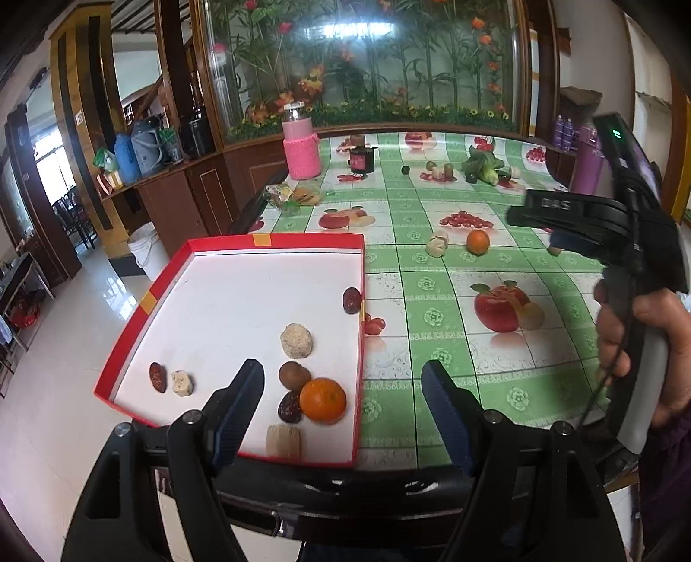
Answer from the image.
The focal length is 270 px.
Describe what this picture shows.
A hand holds a gripper device over a table with a patterned cover, where small round items sit in a shallow box and more food items are scattered behind it, in a room with a glass panel decorated with plants.
Give me the range from the camera to the red tray located at 143,302. Measure in cm. Round it. Spell it out.
twenty-six centimetres
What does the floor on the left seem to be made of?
Shiny, pale tiles
Please report the distance between the lens and the surface at 566,221. Measure in cm. Round it. Spell it out.
twelve centimetres
What's the camera's distance to the surface at 543,316 (cm)? Round it. Spell it out.
twenty-four centimetres
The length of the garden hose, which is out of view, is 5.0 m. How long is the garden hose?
5.0 m
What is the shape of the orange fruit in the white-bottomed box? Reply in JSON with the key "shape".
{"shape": "round"}
